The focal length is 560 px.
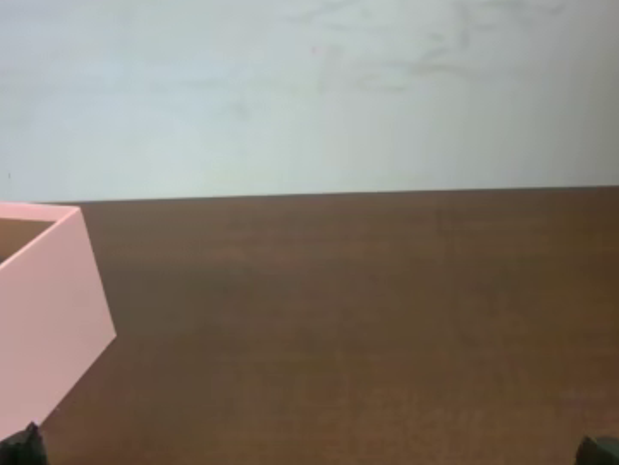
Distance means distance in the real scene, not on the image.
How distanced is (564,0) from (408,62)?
15.3 cm

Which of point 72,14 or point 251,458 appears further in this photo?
point 72,14

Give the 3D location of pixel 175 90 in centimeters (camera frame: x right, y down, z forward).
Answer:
(-13.6, -14.5, 57.7)

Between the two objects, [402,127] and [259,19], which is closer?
[259,19]

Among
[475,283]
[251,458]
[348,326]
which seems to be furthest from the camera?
[475,283]

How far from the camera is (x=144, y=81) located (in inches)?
22.58

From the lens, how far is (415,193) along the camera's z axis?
0.62 meters

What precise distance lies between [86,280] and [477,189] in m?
0.42

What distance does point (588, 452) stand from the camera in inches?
3.54

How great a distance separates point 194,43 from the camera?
21.84 inches

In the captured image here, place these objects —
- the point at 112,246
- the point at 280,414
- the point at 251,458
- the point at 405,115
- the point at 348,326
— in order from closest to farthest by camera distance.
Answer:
the point at 251,458 → the point at 280,414 → the point at 348,326 → the point at 112,246 → the point at 405,115

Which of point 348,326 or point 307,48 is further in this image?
point 307,48

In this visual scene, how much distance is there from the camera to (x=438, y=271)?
1.530ft

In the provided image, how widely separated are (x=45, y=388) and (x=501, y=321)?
0.31m

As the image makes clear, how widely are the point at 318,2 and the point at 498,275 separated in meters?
0.30

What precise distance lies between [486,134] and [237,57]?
0.878 feet

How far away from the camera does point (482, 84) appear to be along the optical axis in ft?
1.85

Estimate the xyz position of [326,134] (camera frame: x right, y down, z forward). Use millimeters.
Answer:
(18, -102, 592)

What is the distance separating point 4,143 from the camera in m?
0.61

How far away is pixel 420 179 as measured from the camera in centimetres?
61.2

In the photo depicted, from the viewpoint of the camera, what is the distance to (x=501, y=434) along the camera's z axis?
1.005 ft

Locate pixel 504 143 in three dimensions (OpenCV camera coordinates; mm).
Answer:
(207, -94, 589)

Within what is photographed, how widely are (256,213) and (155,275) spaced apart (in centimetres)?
14.2
